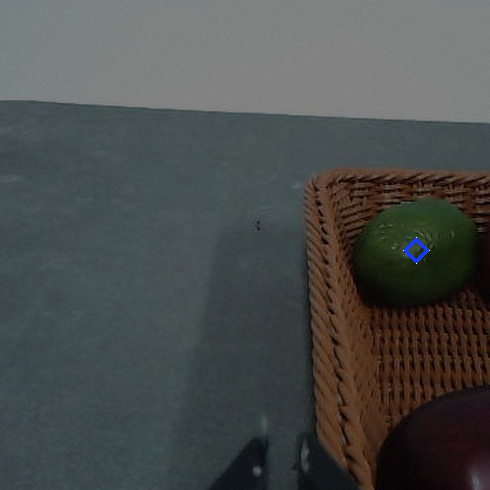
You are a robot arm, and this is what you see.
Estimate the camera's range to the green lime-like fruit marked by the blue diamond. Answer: Looks like 13 in.
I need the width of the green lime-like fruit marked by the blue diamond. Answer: I'd estimate 3 in.
